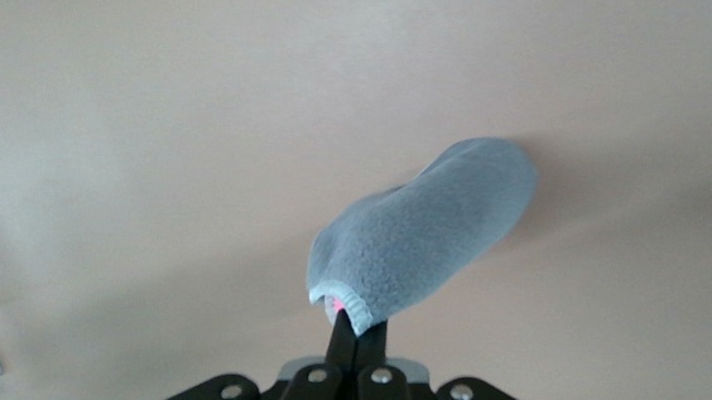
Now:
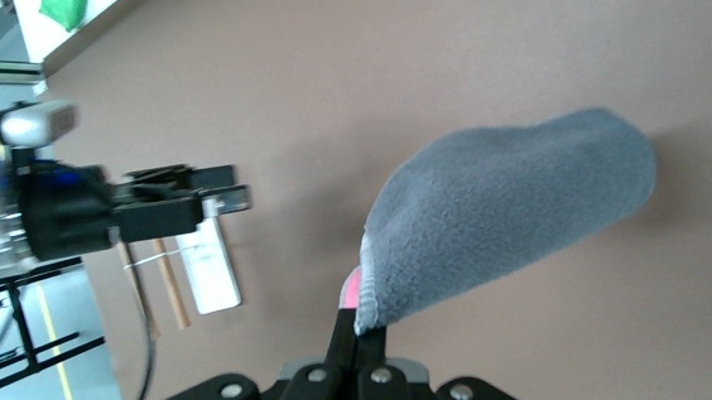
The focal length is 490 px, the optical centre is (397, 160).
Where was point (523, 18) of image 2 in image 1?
[294, 39]
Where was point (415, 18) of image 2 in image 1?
[177, 35]
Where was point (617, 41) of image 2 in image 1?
[388, 66]
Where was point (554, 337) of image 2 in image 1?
hidden
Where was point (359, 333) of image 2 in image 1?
on the gripper
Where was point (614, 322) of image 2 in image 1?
[406, 343]
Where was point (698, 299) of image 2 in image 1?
[476, 313]
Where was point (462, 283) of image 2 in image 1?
moved
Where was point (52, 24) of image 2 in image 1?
out of view
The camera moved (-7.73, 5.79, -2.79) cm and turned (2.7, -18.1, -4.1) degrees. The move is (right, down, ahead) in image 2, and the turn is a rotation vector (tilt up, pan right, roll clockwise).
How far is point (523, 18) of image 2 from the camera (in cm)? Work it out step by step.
In image 1: (294, 39)
Lens distortion: small
With the camera's turn undone = (294, 39) rotated by (-2.7, 18.1, 4.1) degrees = (459, 63)
Parallax in x = 459 - 523 = -64 px
Pixels from centre = 459 - 397 = 62 px
Depth = (focal length * move right - pixels from centre * move ahead) / parallax = (490 * (-7.73) - 62 * (-2.79)) / (-64) = (-3787.7 - (-172.98)) / (-64) = -3614.72 / (-64) = 56.5 cm
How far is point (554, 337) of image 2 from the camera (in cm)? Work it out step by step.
In image 1: hidden, so can't triangulate
Estimated depth ≈ 57.6 cm
